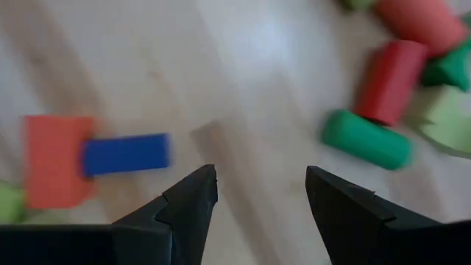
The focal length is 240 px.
Which is horizontally closer to the image's right edge, the blue bar or the red block located at x=51, y=160?
The blue bar
Told to pick the object farther left in the photo, which should the robot choose: the blue bar or the red block located at x=51, y=160?
The red block
The green cylinder located at x=366, y=140 lands on which side, left or right, if the image is flipped top-to-bottom?
Right
